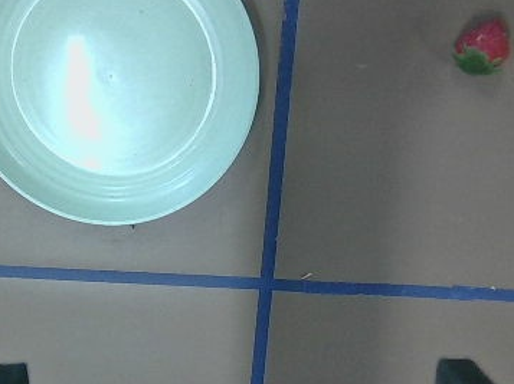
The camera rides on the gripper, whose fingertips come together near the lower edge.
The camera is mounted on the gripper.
How much left-right adjustment before the fingers are lined up with the plate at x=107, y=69? Answer: Something like 0.07 m to the left.
What's the camera's distance to the plate? Answer: That's 0.45 m.
